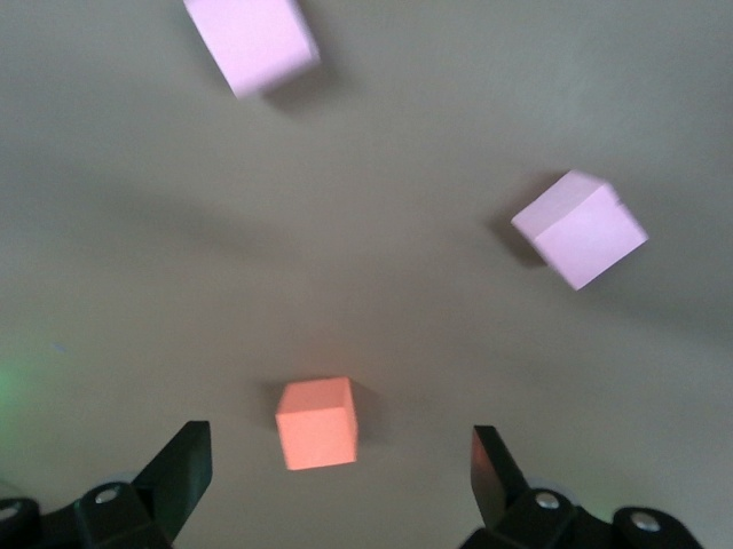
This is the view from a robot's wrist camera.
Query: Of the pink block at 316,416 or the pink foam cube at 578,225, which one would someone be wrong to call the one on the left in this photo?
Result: the pink foam cube
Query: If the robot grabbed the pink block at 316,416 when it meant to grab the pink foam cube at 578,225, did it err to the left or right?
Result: left
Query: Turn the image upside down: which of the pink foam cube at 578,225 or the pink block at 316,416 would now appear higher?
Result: the pink block
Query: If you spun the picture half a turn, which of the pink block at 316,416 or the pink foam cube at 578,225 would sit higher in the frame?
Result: the pink block
